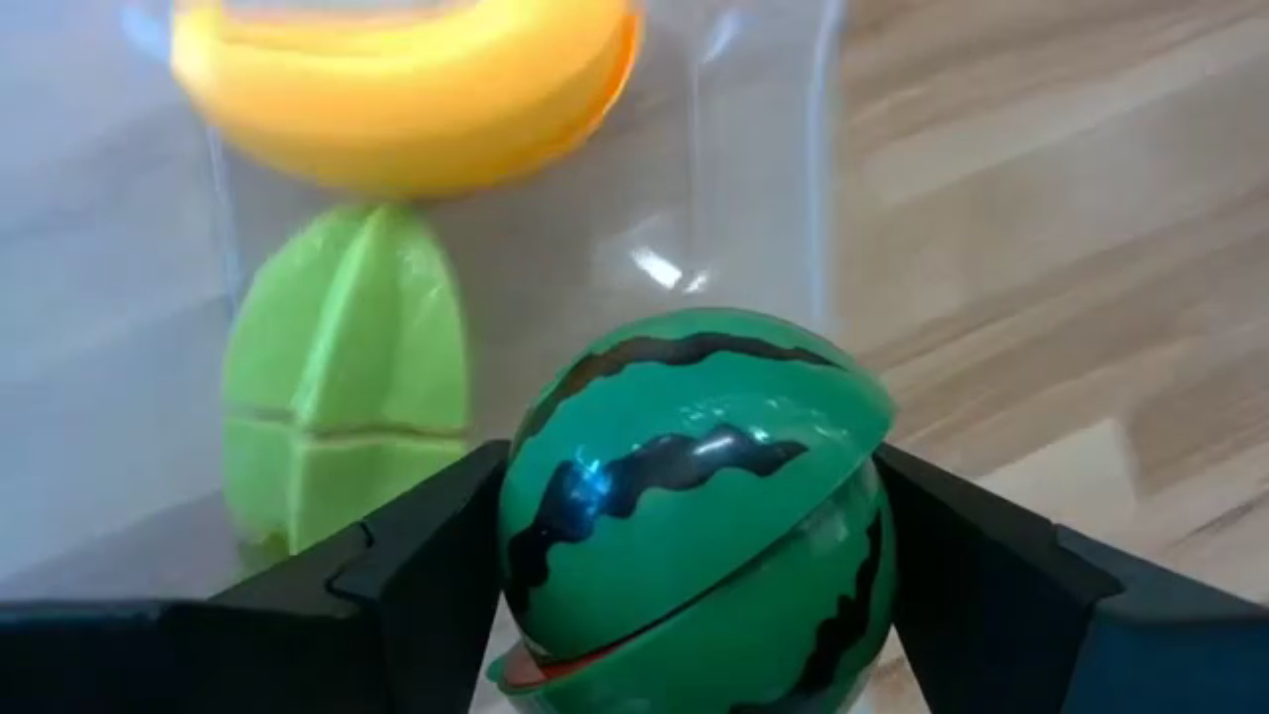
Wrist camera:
**Question:** What would you say the width of the dark green striped melon ball @ [706, 425] is? (in centimeters)
**Answer:** 3.4 centimetres

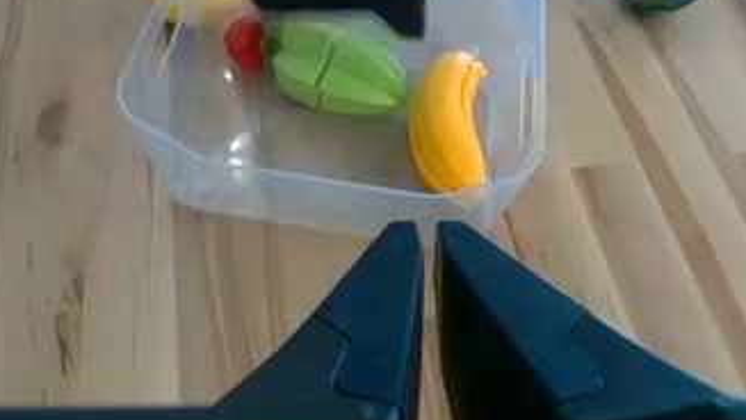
**Question:** What would you say the width of the banana @ [446, 144] is? (in centimeters)
**Answer:** 3.5 centimetres

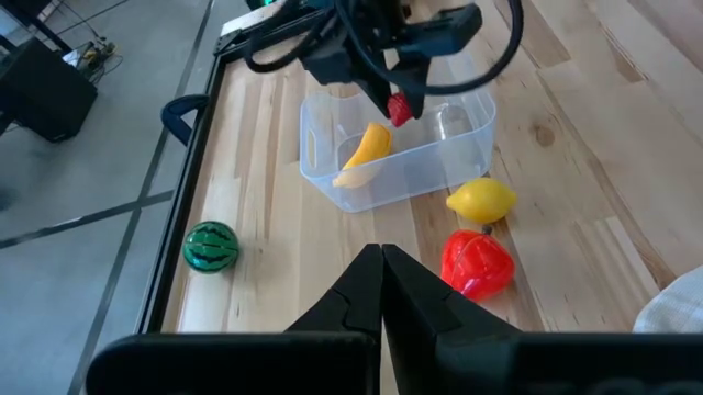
**Question:** What would you say the width of the small watermelon is? (in centimeters)
**Answer:** 6.0 centimetres

